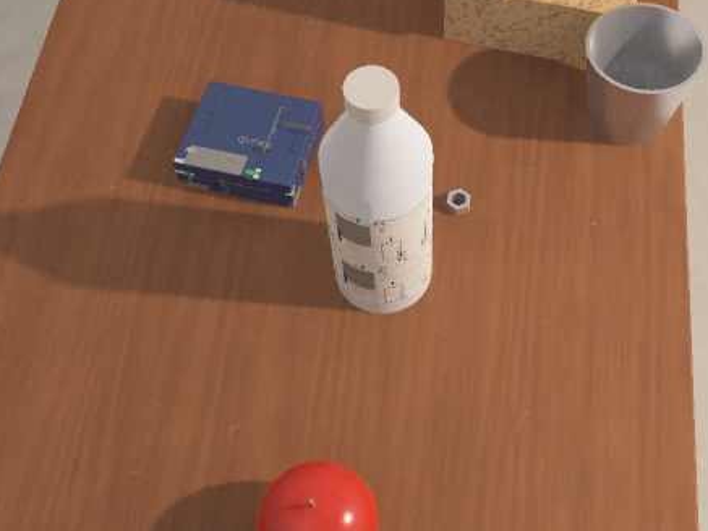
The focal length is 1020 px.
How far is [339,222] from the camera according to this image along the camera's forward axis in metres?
0.617

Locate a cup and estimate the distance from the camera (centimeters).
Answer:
(640, 62), 76.3 centimeters

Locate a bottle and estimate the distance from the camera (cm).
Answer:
[378, 195], 57.8 cm

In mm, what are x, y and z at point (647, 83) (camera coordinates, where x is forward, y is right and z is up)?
(773, 223, 139)

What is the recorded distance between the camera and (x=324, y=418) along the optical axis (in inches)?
26.18

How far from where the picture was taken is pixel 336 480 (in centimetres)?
58.2

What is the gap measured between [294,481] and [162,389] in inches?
5.59

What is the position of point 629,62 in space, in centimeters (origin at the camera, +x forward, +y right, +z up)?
(76.5, 20.8, 15.3)

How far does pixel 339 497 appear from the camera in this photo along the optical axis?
0.574 metres

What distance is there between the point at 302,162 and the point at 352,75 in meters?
0.197

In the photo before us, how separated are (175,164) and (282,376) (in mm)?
177

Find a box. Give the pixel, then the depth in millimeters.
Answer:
(250,144), 741 millimeters

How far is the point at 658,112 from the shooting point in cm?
71.2

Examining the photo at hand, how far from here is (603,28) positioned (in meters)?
0.730

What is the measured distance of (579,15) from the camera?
0.754 m

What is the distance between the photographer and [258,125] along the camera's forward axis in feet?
2.460
